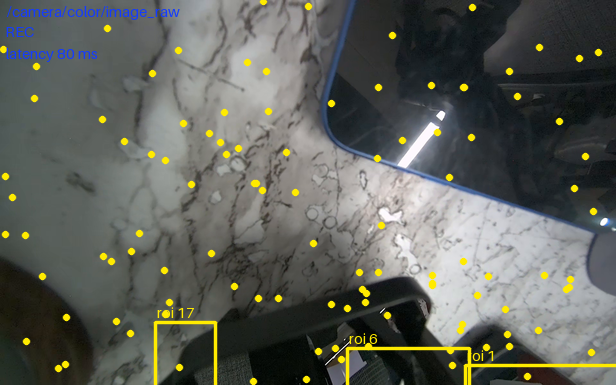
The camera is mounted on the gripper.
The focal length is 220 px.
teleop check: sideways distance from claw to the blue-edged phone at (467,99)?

4.6 centimeters right

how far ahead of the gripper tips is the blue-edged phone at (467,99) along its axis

roughly 0.9 centimeters

